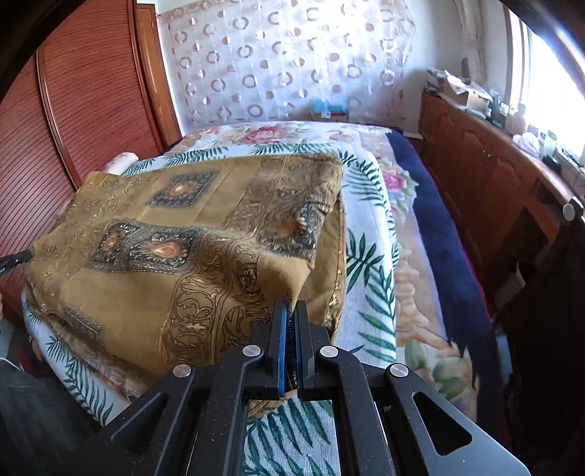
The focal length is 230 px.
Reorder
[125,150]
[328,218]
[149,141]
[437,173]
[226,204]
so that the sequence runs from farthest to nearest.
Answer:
[437,173] → [149,141] → [125,150] → [226,204] → [328,218]

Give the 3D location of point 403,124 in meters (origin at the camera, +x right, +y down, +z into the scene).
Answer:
(1.021, -1.138, 1.654)

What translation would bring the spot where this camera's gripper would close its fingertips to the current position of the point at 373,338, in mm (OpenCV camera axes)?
(56, 28, 15)

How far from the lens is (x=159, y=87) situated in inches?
56.49

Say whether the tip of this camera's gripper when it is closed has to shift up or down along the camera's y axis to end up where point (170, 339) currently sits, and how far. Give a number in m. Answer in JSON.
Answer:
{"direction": "down", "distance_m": 0.024}

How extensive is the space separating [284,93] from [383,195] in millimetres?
1932

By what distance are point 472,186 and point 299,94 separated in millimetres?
1569

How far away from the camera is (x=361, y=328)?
0.150 meters

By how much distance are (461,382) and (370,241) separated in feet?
1.169

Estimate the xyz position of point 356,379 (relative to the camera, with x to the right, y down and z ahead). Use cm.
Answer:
(2.0, 4.2, 6.1)

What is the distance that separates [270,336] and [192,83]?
2436 mm

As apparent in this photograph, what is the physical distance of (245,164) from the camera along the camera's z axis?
311 millimetres

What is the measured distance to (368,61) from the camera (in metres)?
1.300

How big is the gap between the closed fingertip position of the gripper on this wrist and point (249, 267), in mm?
38

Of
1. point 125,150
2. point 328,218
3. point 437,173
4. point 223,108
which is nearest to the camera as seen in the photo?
point 328,218

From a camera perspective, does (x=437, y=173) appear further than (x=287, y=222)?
Yes

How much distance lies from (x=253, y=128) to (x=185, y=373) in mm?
1457

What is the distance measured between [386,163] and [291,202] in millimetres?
797

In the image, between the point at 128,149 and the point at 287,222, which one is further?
the point at 128,149

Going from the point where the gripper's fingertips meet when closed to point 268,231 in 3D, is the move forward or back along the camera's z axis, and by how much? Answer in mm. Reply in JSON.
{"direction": "forward", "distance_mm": 72}

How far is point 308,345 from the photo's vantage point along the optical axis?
0.269ft

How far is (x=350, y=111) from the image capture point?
1.675m

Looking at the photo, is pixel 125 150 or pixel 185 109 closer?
pixel 125 150

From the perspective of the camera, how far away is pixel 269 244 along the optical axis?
0.613 feet

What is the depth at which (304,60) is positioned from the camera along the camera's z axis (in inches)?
55.56

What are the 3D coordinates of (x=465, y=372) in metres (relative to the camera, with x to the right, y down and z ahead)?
(0.329, 0.237, 0.280)

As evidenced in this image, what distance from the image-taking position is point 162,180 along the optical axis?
326 millimetres
